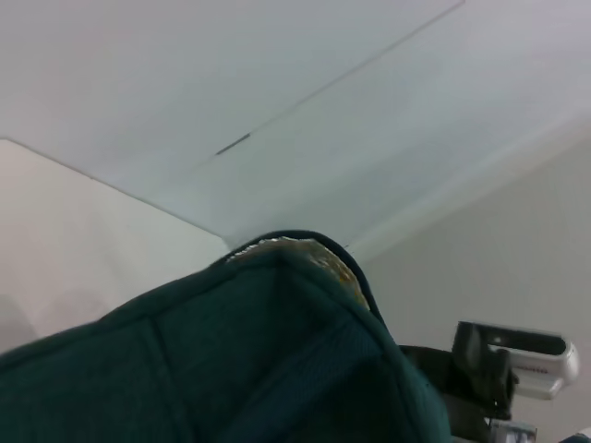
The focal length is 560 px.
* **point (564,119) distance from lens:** 1.16 meters
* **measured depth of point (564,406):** 1.37 meters
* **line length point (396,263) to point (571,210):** 0.45 meters
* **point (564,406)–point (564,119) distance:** 0.70 meters
